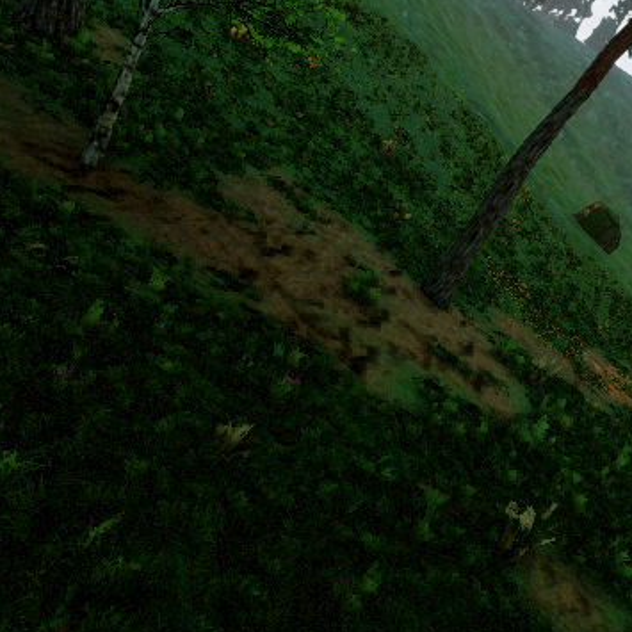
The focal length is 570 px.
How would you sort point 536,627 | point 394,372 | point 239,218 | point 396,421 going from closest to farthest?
point 536,627, point 396,421, point 394,372, point 239,218

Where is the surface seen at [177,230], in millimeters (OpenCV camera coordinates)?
(-1885, -1205, 8544)

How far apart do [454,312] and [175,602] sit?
1219 cm

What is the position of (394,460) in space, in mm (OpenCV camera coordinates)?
(874, 1560, 6069)

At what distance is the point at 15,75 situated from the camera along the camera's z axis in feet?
33.7

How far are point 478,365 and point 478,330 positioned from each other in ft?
12.8

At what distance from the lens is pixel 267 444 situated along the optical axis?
542 cm

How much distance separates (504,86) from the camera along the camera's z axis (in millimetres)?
64419

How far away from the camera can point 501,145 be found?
125 ft

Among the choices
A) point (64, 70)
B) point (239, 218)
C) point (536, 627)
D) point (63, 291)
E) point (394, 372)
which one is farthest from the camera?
point (64, 70)

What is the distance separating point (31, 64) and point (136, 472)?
374 inches

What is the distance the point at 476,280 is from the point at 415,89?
15918mm

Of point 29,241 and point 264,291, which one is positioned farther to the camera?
point 264,291

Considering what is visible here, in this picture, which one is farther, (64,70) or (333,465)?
(64,70)

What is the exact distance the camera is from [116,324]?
5.38 metres

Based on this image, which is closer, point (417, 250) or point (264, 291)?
point (264, 291)

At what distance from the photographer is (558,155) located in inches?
2430

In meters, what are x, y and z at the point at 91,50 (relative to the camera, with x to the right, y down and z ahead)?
(-4.71, -5.75, 13.49)

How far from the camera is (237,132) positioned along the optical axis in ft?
51.9

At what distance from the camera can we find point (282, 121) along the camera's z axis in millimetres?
18758

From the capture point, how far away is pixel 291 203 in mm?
13444

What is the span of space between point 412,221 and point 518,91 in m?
57.9

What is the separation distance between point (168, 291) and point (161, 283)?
314mm
